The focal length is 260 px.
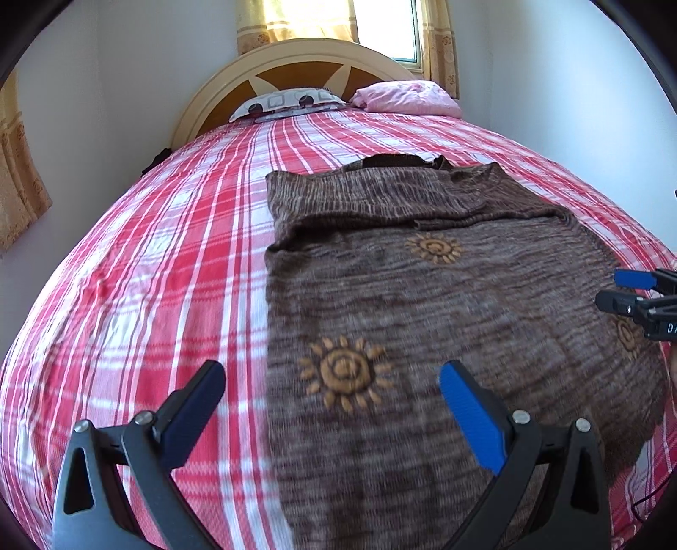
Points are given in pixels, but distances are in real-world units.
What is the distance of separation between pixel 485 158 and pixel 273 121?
1082mm

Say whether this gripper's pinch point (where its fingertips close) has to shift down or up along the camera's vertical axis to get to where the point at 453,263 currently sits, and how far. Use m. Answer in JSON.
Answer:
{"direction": "up", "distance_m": 0.058}

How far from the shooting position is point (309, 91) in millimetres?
1130

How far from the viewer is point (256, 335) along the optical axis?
7.11 inches

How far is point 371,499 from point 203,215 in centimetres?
39.6

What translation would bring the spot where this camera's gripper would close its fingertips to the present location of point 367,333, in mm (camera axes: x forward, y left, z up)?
(37, -25, 5)

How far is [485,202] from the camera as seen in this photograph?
0.275 metres

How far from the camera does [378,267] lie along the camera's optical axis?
21.9 centimetres

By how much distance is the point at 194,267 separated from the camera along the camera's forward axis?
25.3cm

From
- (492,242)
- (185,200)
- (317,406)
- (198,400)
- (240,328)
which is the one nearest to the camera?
(198,400)

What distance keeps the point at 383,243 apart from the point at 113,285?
0.333m

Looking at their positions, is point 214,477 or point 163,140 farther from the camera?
point 163,140

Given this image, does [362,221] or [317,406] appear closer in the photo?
[317,406]

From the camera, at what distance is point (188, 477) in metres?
0.105

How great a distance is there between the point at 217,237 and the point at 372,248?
0.191m

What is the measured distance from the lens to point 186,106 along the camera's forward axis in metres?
1.238

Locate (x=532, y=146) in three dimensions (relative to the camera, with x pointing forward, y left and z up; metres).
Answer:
(1.296, -1.537, 1.085)

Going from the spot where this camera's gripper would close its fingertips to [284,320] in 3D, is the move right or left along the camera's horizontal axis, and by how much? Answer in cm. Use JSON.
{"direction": "left", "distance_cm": 3.2}

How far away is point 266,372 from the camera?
154mm

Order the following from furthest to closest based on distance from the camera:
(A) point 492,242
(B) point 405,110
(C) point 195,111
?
(C) point 195,111
(B) point 405,110
(A) point 492,242

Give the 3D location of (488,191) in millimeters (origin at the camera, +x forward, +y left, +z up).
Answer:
(308, -230, 141)

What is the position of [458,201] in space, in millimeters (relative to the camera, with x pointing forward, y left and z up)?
(275, -155, 106)

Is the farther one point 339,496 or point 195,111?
point 195,111

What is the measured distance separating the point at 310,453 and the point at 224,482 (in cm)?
5.5

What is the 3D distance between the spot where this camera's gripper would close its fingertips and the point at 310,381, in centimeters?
2.8

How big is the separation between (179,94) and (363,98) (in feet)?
4.159

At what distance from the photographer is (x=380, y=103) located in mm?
1062
